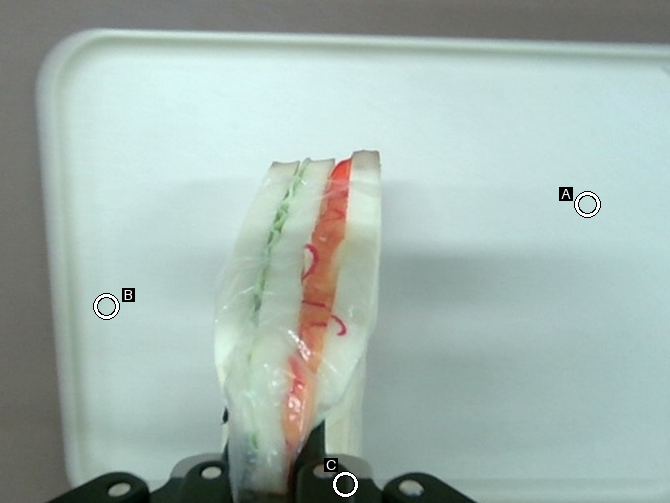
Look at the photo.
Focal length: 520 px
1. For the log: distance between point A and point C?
Roughly 0.236 metres
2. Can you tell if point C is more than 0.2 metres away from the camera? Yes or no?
No
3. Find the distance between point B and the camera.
Roughly 0.282 metres
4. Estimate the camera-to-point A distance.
Roughly 0.288 metres
